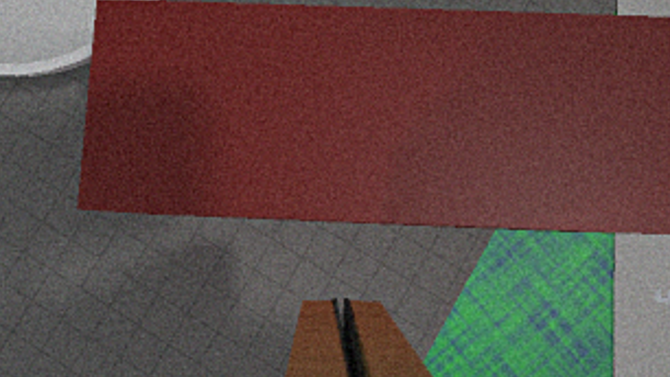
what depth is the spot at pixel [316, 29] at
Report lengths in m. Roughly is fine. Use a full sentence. The range from the camera to the spot at pixel [316, 29] is 0.13 m.
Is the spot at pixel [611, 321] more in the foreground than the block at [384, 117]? No.
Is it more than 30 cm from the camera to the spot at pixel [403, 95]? No.
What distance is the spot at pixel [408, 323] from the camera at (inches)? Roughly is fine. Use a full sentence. Seen from the camera, the spot at pixel [408, 323] lies at a depth of 8 in.
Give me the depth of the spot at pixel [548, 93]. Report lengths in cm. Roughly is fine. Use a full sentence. The camera is separated from the spot at pixel [548, 93] by 13 cm.
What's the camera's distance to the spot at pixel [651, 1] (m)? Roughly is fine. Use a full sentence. The camera sees the spot at pixel [651, 1] at a depth of 0.20 m.
